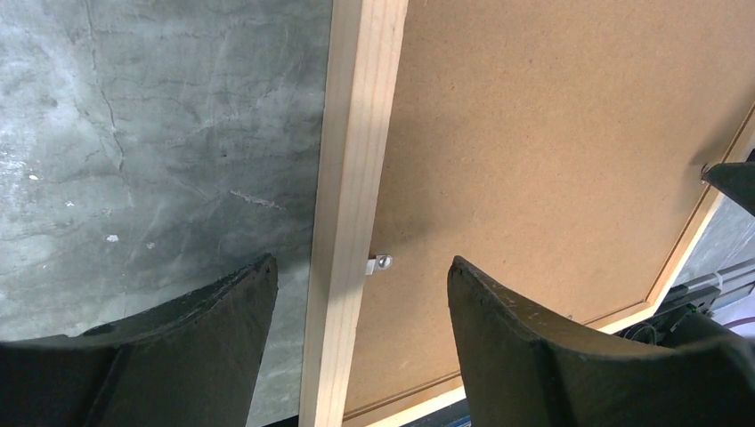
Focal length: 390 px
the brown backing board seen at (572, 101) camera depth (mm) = 183
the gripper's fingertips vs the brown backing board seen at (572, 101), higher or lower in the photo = lower
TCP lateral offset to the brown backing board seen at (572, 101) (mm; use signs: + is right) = 99
